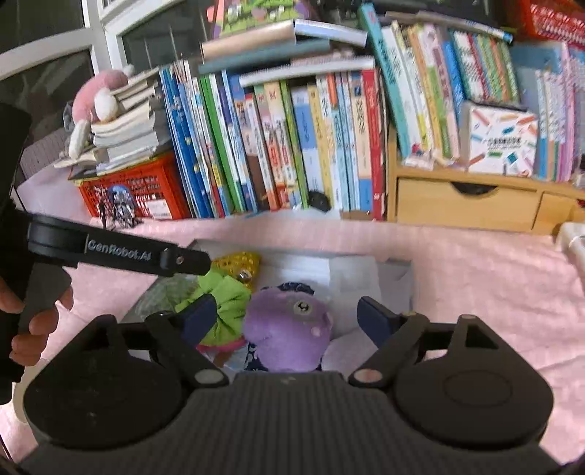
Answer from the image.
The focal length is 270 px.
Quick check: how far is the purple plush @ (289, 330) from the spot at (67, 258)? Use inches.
6.3
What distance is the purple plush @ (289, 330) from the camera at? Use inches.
7.8
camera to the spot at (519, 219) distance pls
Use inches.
11.9
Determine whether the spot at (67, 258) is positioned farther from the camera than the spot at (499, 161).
Nope.
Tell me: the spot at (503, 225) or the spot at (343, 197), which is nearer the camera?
spot at (503, 225)
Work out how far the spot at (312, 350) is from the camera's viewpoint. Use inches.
7.7
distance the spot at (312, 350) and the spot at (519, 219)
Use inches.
14.4
